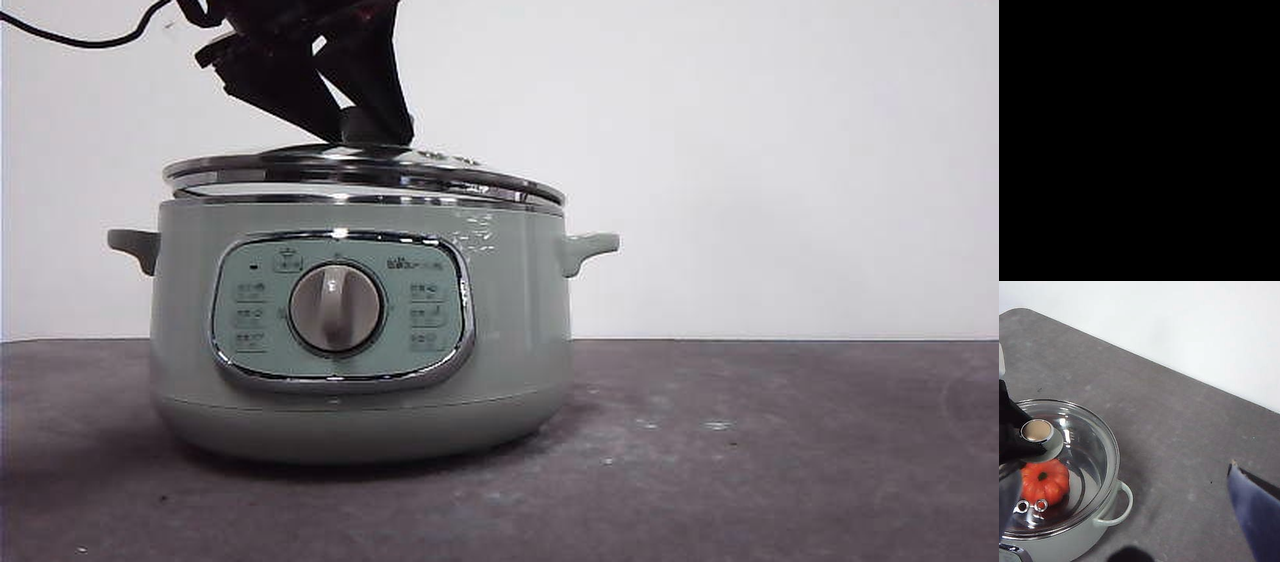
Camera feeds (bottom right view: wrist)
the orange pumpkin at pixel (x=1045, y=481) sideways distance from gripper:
4.7 in left
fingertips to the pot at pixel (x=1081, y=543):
2.4 in left; 9.9 in down; 8.4 in forward
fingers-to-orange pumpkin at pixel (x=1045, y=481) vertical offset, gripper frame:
7.3 in down
